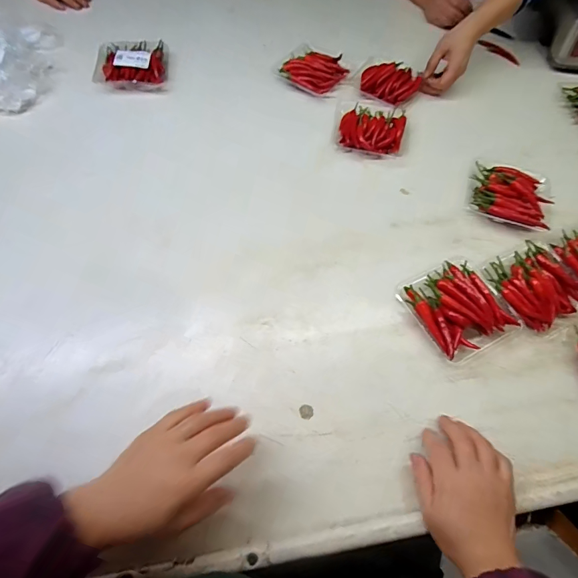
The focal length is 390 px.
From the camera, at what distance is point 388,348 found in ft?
1.60

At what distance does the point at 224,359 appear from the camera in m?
0.47

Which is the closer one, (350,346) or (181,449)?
(181,449)

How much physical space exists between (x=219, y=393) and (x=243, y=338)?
0.241ft

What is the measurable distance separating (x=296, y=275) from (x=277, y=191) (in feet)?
0.56

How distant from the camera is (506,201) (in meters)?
0.60

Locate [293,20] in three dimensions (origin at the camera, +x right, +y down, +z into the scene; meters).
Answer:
(0.010, -0.605, 0.870)

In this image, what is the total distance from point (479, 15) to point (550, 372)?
639 mm

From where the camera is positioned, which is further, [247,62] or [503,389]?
[247,62]

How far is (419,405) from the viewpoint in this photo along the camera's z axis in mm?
460

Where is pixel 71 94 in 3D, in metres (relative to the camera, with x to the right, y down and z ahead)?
(-0.395, -0.352, 0.700)

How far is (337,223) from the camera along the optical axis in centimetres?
59.8

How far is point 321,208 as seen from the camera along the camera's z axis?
0.61m

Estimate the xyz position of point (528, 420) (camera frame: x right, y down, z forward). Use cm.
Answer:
(28.8, 15.8, 46.5)

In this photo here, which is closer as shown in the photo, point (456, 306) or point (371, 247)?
point (456, 306)

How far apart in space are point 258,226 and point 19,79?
1.646 ft

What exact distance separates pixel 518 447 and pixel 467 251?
266 millimetres

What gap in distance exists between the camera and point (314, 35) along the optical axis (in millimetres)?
833

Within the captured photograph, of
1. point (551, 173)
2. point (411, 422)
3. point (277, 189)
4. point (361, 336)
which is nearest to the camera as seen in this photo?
point (411, 422)

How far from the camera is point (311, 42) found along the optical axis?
2.639ft

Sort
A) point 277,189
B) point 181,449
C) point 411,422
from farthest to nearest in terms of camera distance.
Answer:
point 277,189, point 411,422, point 181,449

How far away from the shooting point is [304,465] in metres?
0.42

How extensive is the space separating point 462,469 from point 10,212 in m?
0.78
